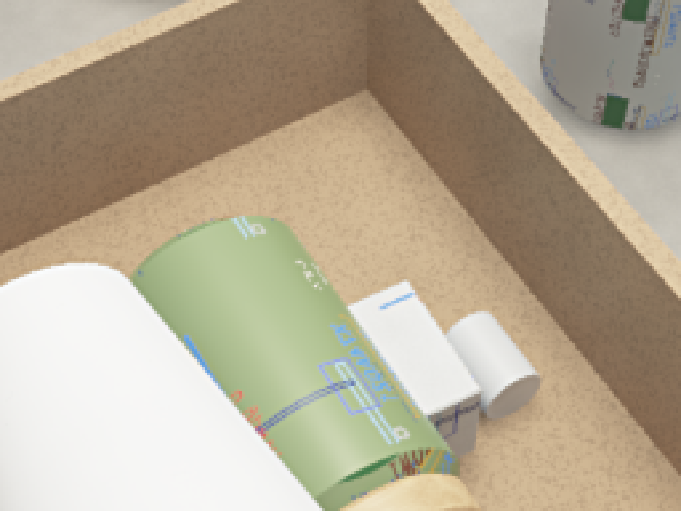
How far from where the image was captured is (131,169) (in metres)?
0.564

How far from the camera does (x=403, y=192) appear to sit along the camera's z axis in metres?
0.576

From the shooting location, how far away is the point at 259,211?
57.1cm

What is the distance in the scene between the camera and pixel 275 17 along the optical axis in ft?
1.794

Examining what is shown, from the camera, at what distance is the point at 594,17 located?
1.812 ft

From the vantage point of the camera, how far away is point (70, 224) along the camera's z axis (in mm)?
567

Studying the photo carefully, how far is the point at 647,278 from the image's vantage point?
47.4 centimetres

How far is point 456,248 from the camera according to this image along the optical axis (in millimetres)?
562

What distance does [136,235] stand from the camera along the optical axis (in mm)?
565
